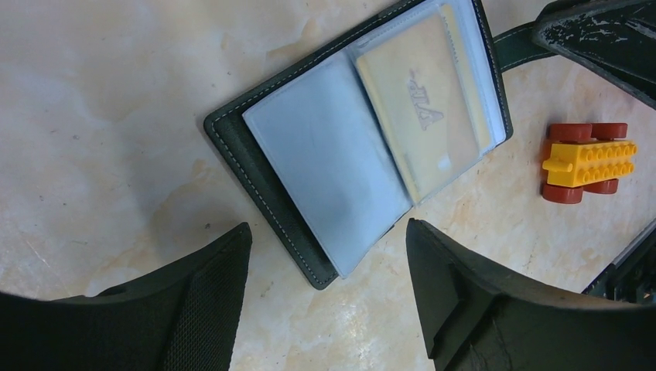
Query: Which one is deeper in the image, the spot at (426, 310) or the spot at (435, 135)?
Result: spot at (435, 135)
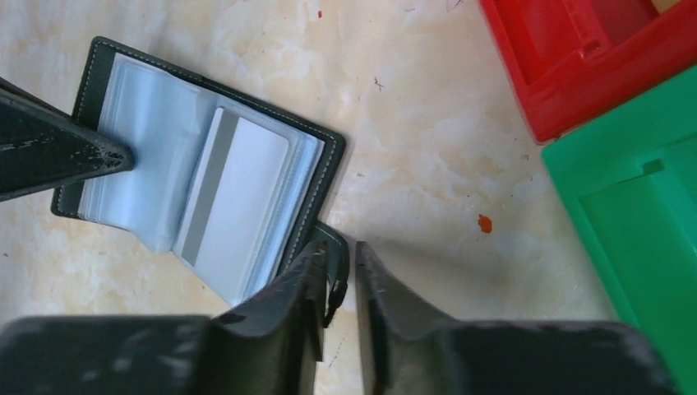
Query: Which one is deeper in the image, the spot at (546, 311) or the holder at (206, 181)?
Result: holder at (206, 181)
